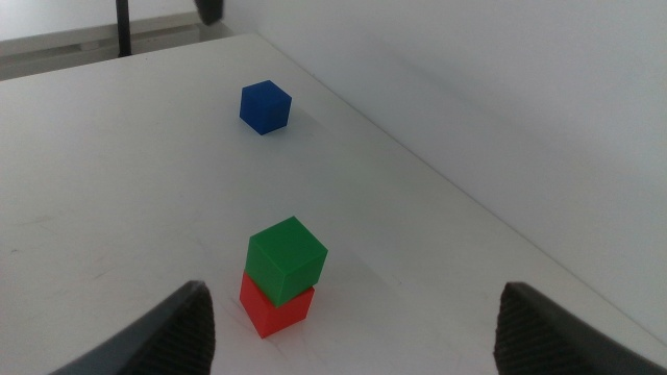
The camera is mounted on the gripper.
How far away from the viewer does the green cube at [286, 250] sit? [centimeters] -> 41.4 centimeters.
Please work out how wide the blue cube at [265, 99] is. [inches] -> 2.7 inches.
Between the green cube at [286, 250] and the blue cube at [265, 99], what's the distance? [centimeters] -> 30.7 centimeters.
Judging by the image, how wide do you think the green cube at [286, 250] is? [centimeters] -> 7.1 centimeters.
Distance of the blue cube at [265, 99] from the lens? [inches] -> 25.9 inches.
